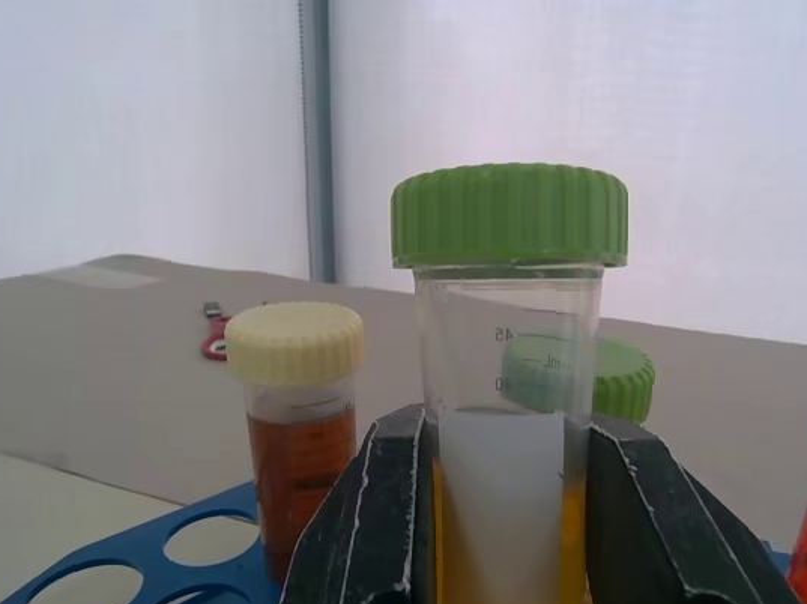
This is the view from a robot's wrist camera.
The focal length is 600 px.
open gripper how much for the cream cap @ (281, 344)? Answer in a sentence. The physical width of the cream cap @ (281, 344) comes out to 3.2 centimeters.
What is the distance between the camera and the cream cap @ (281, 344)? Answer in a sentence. Looking through the camera, the cream cap @ (281, 344) is about 13.9 centimeters away.
